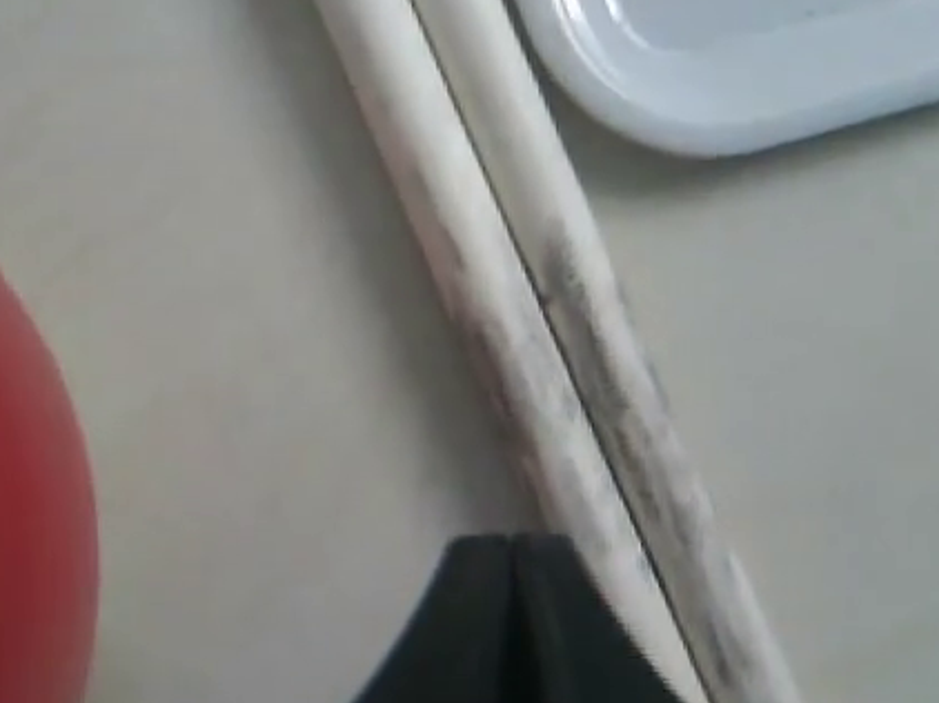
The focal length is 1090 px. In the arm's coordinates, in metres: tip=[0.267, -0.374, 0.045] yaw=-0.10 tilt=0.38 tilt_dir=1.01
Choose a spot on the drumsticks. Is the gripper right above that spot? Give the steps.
Drumsticks: pixel (470, 274)
Where the gripper would land: (446, 512)
Error right in the image ≈ 0.003 m
Error up in the image ≈ 0.039 m
Image right, in the arm's axes = (cos(yaw), sin(yaw)) = (cos(-0.10), sin(-0.10)) = (0.995, -0.100)
Image up, in the arm's axes = (-sin(yaw), cos(yaw)) = (0.100, 0.995)
Move = error right × image right + error up × image up = 0.003 × (0.995, -0.100) + 0.039 × (0.100, 0.995) = (0.007, 0.039) m
Target = tip + move = (0.267, -0.374) + (0.007, 0.039) = (0.274, -0.335) m
Length of the move = √(0.007² + 0.039²) = 0.040 m
Lined up (within 0.02 m)? 0.040 ≥ 0.02, so no
